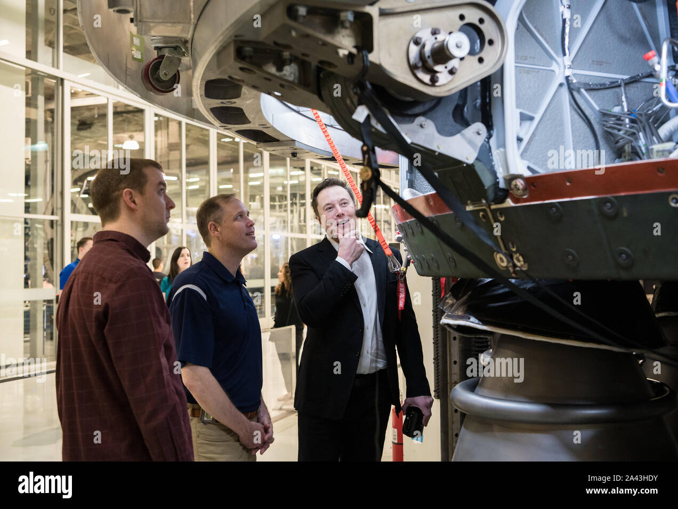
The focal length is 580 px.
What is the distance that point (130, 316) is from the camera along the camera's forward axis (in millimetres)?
1884

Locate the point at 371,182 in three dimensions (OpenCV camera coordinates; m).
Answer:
(0.09, -0.19, 1.56)

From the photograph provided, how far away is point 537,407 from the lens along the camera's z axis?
1.80 metres

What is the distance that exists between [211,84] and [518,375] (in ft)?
4.82

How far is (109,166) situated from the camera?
2.43m

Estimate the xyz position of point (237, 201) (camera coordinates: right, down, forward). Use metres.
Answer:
(-0.54, -0.28, 3.12)

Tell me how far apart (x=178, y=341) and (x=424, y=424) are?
1.25m

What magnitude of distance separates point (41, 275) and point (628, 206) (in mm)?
10924

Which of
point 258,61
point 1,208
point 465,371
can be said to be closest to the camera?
point 258,61

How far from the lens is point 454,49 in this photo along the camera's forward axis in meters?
1.52

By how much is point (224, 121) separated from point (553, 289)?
1.44 metres

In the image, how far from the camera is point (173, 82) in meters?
2.61

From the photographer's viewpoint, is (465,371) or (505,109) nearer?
(505,109)

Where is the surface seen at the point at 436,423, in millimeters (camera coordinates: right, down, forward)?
(620, 1078, 3726)

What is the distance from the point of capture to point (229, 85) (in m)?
2.17

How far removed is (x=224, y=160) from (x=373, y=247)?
43.0 ft

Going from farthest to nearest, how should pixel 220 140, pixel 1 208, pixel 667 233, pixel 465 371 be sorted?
pixel 220 140 → pixel 1 208 → pixel 465 371 → pixel 667 233

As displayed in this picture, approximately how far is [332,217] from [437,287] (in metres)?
1.04

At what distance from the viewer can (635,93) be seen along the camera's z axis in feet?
6.23

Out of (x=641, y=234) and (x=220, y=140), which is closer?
(x=641, y=234)

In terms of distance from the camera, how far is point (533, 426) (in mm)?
1815

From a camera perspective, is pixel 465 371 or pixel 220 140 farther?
pixel 220 140

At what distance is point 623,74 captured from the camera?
194 centimetres
